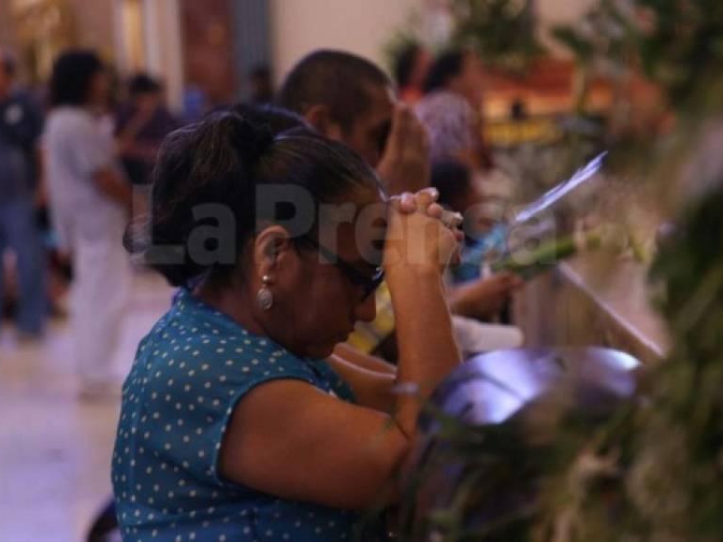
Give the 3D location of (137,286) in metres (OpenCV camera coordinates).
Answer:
(-1.82, 0.13, 11.39)

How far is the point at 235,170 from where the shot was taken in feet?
5.91

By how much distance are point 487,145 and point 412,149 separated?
5634mm

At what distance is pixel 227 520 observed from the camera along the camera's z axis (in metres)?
1.70

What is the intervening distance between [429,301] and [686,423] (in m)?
0.86

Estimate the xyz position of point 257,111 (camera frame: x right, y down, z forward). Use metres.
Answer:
(-0.15, -0.24, 2.07)

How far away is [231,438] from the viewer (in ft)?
5.40

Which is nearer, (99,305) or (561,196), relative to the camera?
(561,196)

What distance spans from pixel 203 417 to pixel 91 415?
4.97 m

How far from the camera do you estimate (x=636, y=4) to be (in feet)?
3.16

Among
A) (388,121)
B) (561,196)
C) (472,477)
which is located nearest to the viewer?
(472,477)

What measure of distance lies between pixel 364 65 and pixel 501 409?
1681 mm

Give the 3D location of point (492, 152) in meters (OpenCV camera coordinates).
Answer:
(0.76, -0.69, 8.19)

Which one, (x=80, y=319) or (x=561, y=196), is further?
(x=80, y=319)

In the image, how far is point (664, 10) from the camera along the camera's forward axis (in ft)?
3.09

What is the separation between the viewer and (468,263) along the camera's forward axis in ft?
10.0

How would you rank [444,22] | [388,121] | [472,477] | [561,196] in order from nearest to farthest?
1. [472,477]
2. [561,196]
3. [388,121]
4. [444,22]

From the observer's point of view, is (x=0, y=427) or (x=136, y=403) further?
(x=0, y=427)

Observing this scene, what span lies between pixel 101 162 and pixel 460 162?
260cm

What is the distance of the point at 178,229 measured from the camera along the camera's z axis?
187cm

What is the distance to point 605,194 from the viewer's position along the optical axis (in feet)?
3.65

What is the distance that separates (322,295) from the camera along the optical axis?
177 cm

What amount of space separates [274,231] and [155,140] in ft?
30.9
